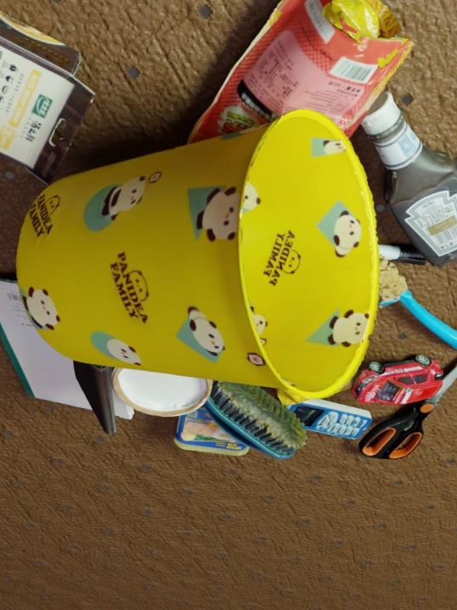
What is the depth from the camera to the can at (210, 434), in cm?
100.2
